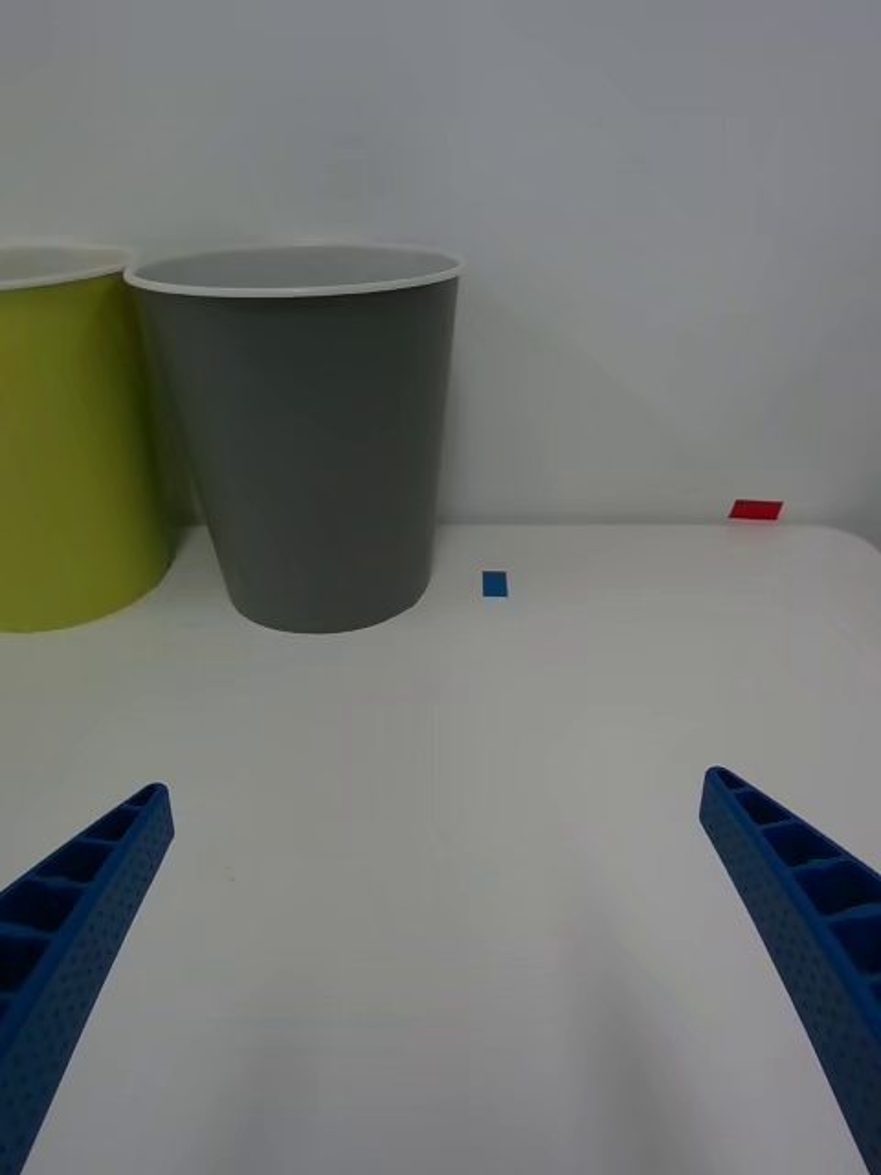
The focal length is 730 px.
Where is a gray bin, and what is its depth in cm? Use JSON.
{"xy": [312, 439], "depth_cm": 42.6}
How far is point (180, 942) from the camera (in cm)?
32.1
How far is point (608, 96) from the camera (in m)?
0.46
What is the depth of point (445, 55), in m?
0.46
